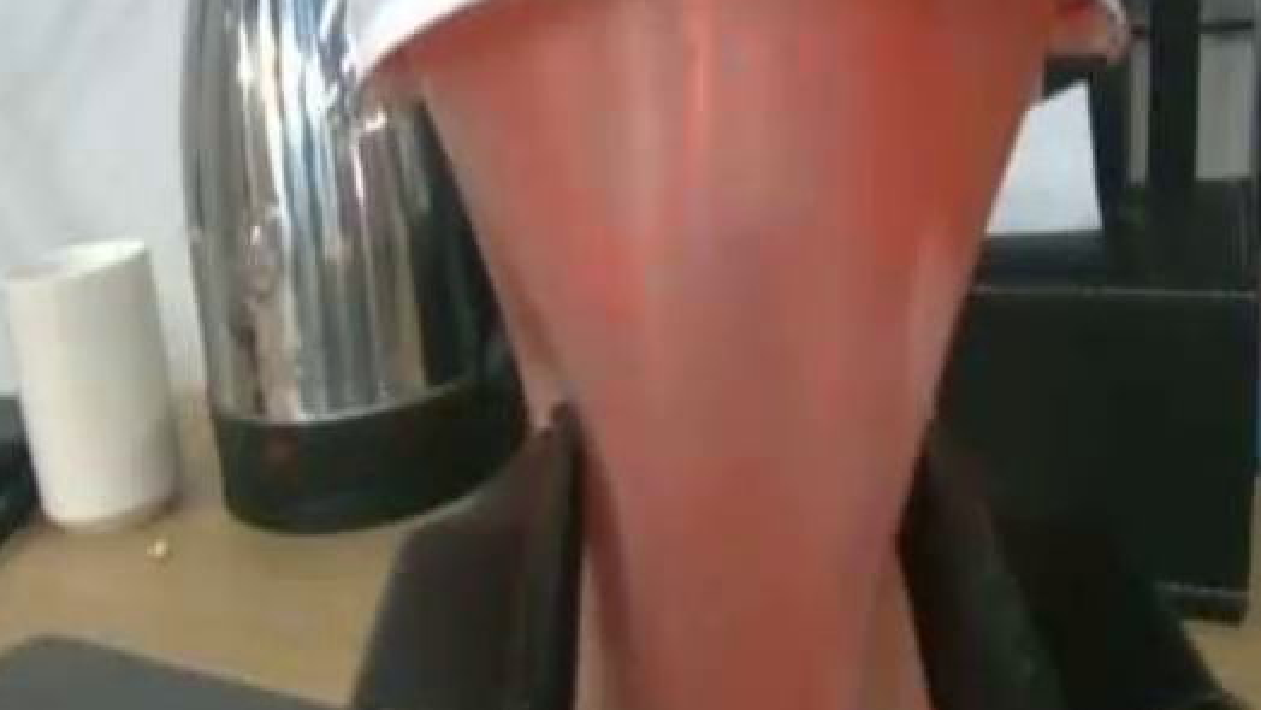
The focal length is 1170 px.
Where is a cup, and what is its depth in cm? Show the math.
Position in the image: (87, 323)
Edge pixels: (19, 398), (166, 375)
Apparent span = √((166 − 19)² + (398 − 375)²) = 149 px
Physical span ≈ 6.8 cm
Distance from the camera = focal length × physical span / apparent span = 1170 × 6.8 / 149 = 53.4 cm
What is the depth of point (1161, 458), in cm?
40.0
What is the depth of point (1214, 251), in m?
0.41
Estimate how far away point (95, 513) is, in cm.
56.7
